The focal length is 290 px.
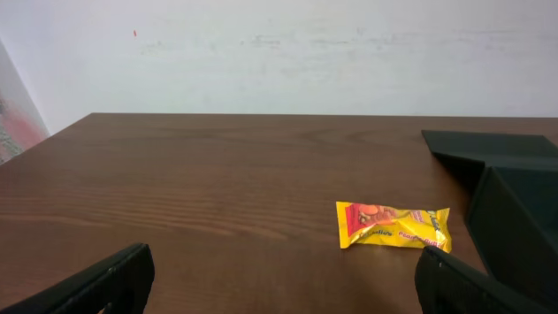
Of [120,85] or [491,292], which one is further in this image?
[120,85]

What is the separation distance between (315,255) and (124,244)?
0.715 ft

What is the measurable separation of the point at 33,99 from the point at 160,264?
0.703 meters

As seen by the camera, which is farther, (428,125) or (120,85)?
(120,85)

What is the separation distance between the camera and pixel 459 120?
566mm

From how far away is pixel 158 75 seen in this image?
2.132 ft

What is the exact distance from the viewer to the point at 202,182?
42.6cm

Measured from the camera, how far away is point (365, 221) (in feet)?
1.000

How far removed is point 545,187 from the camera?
0.283 metres

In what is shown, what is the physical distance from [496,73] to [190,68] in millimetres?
622

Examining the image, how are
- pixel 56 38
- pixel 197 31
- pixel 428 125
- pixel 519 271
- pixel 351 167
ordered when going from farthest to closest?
pixel 56 38 > pixel 197 31 > pixel 428 125 > pixel 351 167 > pixel 519 271

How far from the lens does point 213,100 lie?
2.171 feet

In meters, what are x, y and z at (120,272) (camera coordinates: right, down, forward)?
(-0.043, 0.032, 0.078)

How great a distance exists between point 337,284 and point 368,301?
3.1 cm

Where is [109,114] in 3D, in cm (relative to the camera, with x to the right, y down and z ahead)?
(-40.6, -10.2, 68.7)

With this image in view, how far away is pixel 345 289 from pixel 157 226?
0.230 m

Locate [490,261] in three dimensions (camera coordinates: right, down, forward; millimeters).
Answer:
(203, 100, 270)

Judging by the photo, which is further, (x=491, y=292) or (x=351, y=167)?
(x=351, y=167)

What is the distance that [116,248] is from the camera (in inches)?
12.84

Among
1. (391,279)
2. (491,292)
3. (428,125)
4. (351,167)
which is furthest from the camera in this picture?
(428,125)

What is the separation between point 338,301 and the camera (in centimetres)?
25.8

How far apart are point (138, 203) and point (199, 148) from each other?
159mm

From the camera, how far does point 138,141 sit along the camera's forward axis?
557mm
